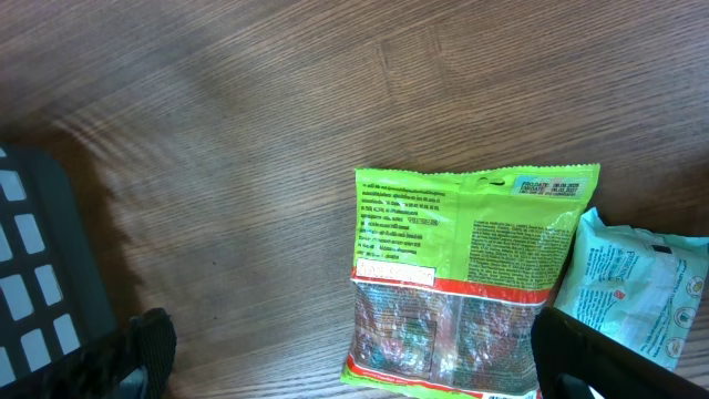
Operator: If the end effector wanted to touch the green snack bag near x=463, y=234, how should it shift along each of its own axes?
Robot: 6.6 centimeters to the right, then 4.3 centimeters down, then 11.8 centimeters forward
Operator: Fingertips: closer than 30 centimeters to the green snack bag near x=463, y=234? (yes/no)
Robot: yes
